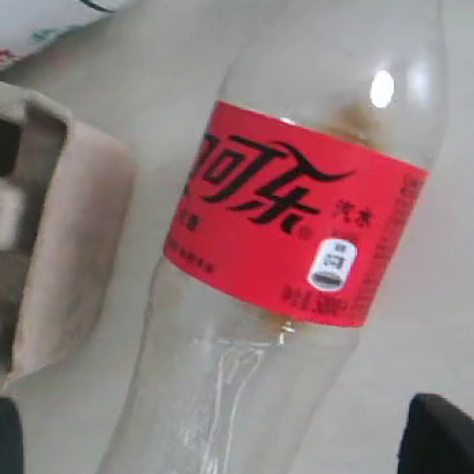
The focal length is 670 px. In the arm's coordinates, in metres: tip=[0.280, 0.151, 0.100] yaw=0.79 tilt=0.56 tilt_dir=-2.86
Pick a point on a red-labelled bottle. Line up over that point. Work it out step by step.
Red-labelled bottle: pixel (254, 306)
Where the gripper would land: (366, 341)
Error right in the picture ≈ -0.014 m
Error up in the picture ≈ 0.017 m
Picture right, in the arm's axes = (cos(yaw), sin(yaw)) = (cos(0.79), sin(0.79)) = (0.704, 0.710)
Picture up, in the arm's axes = (-sin(yaw), cos(yaw)) = (-0.710, 0.704)
Move = error right * picture right + error up * picture up = -0.014 * (0.704, 0.710) + 0.017 * (-0.710, 0.704) = (-0.022, 0.002) m
New position = tip + move = (0.280, 0.151) + (-0.022, 0.002) = (0.258, 0.153) m
Length of the move = sqrt((-0.022)^2 + 0.002^2) = 0.022 m
Lined up already (within 0.02 m)? 0.022 >= 0.02, so no
